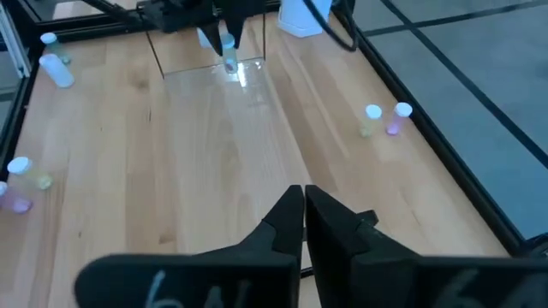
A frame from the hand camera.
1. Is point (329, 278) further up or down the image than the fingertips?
down
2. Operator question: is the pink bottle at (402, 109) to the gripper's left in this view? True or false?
false
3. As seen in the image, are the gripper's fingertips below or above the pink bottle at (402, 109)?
below
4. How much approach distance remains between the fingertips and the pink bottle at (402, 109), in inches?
14 inches
